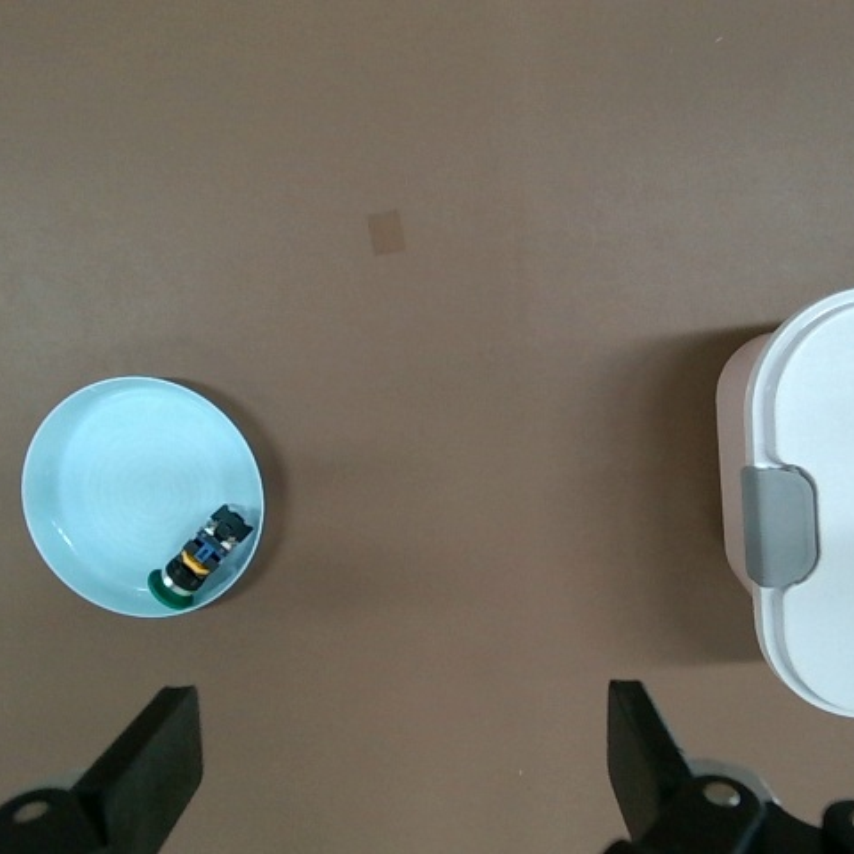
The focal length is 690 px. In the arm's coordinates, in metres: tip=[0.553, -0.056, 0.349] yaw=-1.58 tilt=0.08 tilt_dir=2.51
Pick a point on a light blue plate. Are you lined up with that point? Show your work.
Light blue plate: pixel (136, 458)
Where the gripper would land: (460, 445)
Error right in the image: about -0.250 m
Error up in the image: about -0.007 m
Image right, in the arm's axes = (cos(yaw), sin(yaw)) = (cos(-1.58), sin(-1.58)) = (-0.009, -1.000)
Image up, in the arm's axes = (-sin(yaw), cos(yaw)) = (1.000, -0.009)
Move = error right * image right + error up * image up = -0.250 * (-0.009, -1.000) + (-0.007) * (1.000, -0.009) = (-0.005, 0.250) m
Target = tip + move = (0.553, -0.056) + (-0.005, 0.250) = (0.548, 0.194) m
Distance to move = sqrt((-0.005)^2 + 0.250^2) = 0.250 m
Lined up (within 0.02 m)? 0.250 >= 0.02, so no
